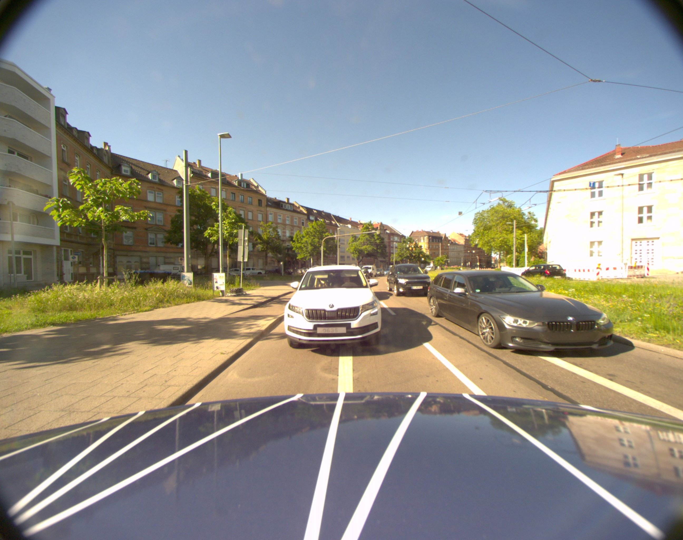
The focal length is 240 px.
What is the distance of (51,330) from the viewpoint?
5.96 m

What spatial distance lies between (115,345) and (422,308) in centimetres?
902

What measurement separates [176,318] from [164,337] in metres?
2.41

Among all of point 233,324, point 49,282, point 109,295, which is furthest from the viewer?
point 49,282

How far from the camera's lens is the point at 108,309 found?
7.93 metres

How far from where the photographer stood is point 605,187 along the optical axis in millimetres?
27901

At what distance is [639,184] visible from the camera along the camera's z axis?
26515mm

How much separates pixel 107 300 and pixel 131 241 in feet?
126

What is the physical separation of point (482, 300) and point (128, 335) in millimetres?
8174

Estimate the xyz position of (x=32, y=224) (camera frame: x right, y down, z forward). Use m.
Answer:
(-29.37, -4.51, 22.68)

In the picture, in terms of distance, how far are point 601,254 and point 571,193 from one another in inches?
318

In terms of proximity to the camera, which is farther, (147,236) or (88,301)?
(147,236)

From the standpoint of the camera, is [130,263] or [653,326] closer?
[653,326]

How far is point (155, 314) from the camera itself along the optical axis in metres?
8.24

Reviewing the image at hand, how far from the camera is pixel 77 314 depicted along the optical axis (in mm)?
7550

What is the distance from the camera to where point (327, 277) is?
18.5ft

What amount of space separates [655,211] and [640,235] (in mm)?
2696

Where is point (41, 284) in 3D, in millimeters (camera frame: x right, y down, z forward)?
(-27160, 1081, 21589)

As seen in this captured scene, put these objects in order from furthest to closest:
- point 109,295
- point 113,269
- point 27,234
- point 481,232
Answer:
point 481,232, point 113,269, point 27,234, point 109,295

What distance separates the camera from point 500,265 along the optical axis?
195 feet

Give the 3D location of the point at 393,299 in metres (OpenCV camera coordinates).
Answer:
(2.58, 1.34, 12.21)

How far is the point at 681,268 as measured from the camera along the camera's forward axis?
81.0 feet

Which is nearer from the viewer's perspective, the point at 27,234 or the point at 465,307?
the point at 465,307
